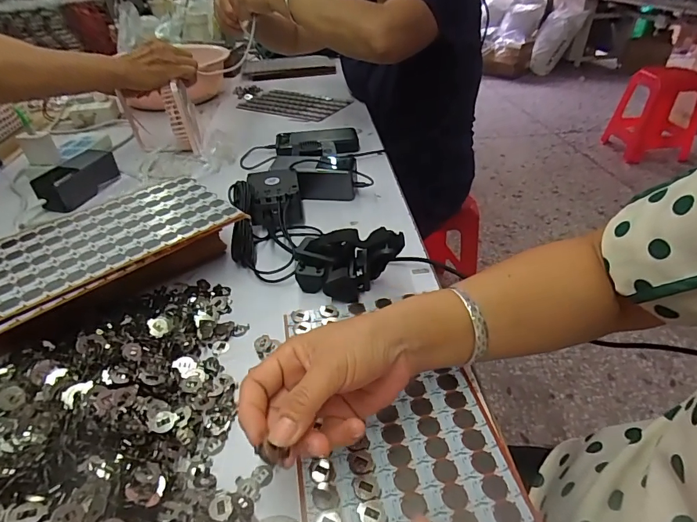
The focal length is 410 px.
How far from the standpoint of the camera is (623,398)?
1157 mm

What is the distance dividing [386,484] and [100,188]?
0.624 meters

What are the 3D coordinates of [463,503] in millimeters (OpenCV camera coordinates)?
(81, 170, 286)

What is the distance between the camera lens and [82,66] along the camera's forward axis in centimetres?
63.2

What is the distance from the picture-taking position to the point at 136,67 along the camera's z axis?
0.696m

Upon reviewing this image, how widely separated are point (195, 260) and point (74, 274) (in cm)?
14.5

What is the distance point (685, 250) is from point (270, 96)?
1022 millimetres

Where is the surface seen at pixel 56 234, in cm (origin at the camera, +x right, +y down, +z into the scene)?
(-32.5, -2.9, 45.5)

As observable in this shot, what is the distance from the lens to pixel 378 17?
64.1 cm

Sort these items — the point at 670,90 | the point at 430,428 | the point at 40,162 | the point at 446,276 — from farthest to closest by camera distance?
the point at 670,90, the point at 446,276, the point at 40,162, the point at 430,428

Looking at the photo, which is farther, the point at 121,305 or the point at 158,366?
the point at 121,305

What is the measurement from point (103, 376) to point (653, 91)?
8.826 feet

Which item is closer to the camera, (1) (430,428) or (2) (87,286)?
(1) (430,428)

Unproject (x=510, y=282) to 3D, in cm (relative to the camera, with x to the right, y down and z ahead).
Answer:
(13.3, 1.7, 33.6)

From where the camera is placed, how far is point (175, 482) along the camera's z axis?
30.5 centimetres

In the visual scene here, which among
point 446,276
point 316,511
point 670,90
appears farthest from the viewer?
point 670,90

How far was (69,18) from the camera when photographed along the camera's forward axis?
4.419ft

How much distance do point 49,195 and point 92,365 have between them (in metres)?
0.418

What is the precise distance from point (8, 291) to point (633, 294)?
53.5 centimetres

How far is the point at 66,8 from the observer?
1.331m

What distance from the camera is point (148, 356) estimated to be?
367 millimetres

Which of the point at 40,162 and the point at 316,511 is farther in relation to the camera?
the point at 40,162

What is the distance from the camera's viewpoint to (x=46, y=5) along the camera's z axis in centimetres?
130.4
